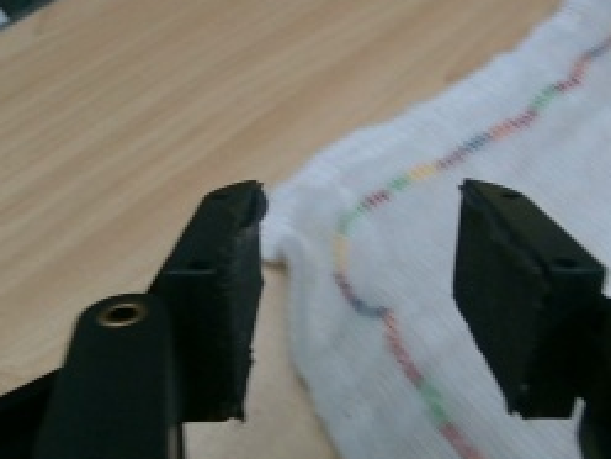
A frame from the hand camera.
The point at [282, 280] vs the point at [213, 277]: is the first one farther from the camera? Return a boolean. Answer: true
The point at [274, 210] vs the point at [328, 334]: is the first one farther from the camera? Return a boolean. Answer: true
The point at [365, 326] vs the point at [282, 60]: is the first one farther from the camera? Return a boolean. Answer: false
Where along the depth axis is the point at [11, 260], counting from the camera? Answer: 196 millimetres
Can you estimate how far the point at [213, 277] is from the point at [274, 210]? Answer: 116 millimetres
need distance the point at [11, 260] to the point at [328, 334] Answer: 119 millimetres
